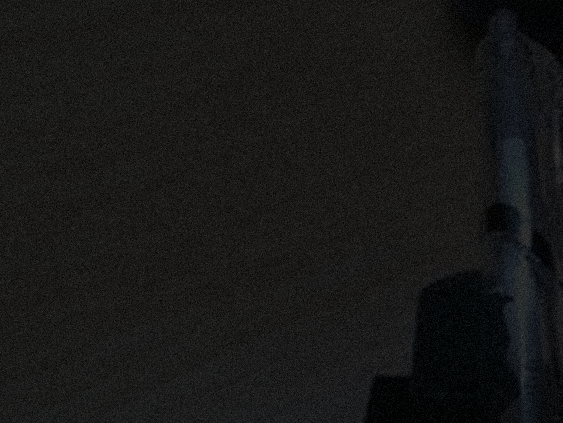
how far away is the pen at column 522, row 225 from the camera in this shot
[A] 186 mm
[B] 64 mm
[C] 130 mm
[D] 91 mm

C

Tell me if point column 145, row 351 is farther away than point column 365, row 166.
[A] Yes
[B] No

B

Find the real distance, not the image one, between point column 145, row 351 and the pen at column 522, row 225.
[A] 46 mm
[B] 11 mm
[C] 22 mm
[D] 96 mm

D

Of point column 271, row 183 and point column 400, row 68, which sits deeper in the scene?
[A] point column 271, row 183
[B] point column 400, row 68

B

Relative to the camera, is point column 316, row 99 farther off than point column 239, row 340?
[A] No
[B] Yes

B

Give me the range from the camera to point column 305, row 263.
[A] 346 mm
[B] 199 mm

B

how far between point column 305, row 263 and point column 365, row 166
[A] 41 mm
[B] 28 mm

A

